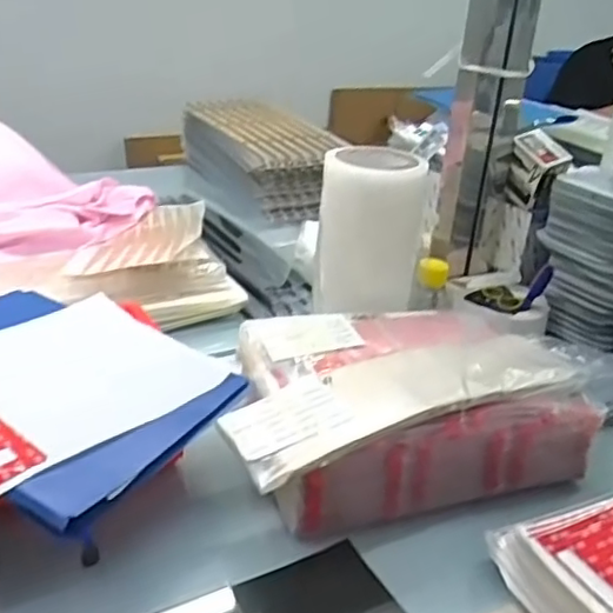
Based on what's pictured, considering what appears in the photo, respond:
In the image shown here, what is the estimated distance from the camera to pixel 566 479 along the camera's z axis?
68.2 centimetres

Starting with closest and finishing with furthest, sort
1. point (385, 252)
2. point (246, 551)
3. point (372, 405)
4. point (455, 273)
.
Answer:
1. point (372, 405)
2. point (246, 551)
3. point (385, 252)
4. point (455, 273)

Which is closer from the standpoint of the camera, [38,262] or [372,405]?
[372,405]

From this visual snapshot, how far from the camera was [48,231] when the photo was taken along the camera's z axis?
108.7 centimetres

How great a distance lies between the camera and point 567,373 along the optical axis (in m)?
0.685

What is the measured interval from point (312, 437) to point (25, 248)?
0.699 metres

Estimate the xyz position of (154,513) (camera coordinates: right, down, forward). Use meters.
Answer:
(-0.147, 0.200, 0.673)

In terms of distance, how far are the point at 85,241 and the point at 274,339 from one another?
52.4 cm

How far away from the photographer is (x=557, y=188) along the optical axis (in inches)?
35.41

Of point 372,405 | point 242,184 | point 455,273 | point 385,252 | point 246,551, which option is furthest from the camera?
point 242,184

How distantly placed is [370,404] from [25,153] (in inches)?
31.73

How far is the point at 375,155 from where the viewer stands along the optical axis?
0.829 meters

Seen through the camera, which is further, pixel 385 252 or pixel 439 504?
pixel 385 252

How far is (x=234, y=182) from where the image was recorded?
132.4 cm

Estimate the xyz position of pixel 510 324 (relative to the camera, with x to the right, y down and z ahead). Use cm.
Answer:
(24.6, 2.1, 84.4)

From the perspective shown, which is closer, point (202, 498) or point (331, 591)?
point (331, 591)

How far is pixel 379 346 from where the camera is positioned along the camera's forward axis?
0.726 m

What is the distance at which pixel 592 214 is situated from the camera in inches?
33.77

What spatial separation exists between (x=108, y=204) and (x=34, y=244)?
6.92 inches

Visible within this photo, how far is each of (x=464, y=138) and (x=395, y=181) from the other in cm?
16.0

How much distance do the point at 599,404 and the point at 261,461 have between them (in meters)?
0.333

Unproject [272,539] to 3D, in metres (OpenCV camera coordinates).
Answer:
(-0.032, 0.217, 0.652)

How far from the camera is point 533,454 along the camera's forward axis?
65.3 centimetres
